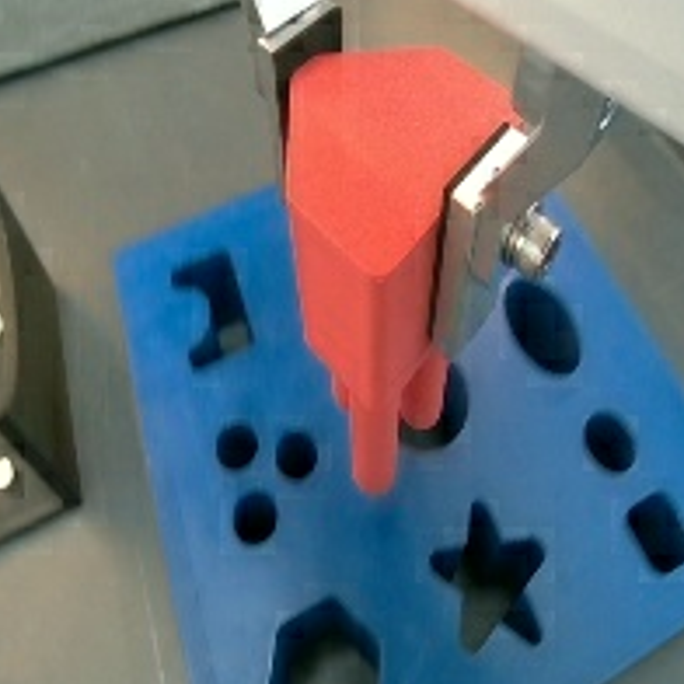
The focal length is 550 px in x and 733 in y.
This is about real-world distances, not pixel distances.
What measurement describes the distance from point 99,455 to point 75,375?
45 mm

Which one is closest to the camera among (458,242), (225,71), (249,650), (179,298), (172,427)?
(458,242)

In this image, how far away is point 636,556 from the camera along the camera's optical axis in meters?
0.212

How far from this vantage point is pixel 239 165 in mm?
385

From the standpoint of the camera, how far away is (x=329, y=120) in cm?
12.0

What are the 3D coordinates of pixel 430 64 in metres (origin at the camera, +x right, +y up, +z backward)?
(0.021, 0.049, -0.130)

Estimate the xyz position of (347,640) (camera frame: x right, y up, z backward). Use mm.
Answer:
(2, -104, -251)

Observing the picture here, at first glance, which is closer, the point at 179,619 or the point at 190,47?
the point at 179,619

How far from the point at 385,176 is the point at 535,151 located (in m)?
0.029

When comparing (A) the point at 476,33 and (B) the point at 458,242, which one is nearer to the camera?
(B) the point at 458,242

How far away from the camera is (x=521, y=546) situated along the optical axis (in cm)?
22.0

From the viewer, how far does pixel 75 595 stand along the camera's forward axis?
0.260 m

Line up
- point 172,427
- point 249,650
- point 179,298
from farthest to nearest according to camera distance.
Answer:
point 179,298, point 172,427, point 249,650

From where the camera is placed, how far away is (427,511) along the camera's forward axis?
22.2cm

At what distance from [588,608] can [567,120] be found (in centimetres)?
16.2

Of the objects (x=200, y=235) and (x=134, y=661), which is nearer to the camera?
(x=134, y=661)

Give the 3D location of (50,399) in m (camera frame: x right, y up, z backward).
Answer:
(-0.148, -0.022, -0.276)

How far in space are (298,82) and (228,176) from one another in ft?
0.866

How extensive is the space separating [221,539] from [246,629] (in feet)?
0.097

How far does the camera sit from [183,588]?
0.210 metres

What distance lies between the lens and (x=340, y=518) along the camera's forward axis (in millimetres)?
222

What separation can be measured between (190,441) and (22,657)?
0.367 feet

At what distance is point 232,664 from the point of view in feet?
0.649
